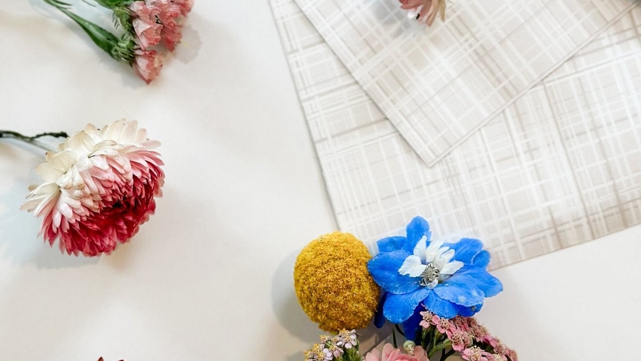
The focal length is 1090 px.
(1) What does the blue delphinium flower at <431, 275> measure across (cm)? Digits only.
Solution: 3.9
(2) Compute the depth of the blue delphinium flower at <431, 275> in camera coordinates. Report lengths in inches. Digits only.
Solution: 13.0
